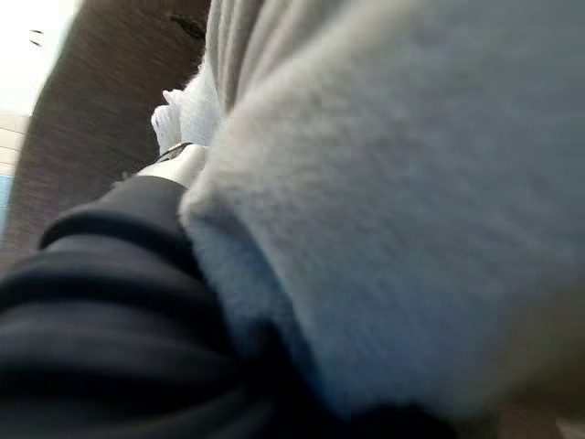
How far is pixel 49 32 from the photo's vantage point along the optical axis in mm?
1457

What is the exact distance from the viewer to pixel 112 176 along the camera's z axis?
63.0 cm

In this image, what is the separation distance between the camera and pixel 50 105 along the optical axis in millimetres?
609
